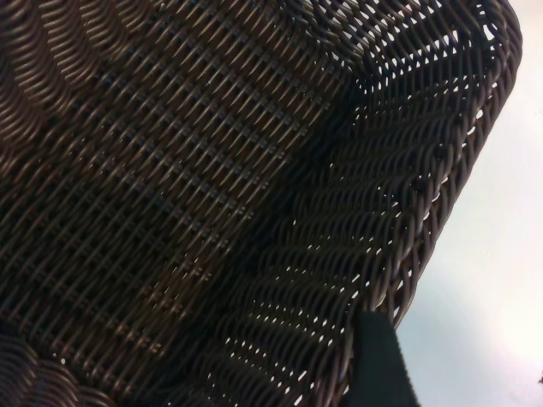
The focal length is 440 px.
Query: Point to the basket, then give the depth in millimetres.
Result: (x=211, y=188), 263 millimetres
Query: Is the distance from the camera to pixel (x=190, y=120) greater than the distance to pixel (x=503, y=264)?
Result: No.
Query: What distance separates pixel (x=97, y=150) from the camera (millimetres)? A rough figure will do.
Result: 249 millimetres.
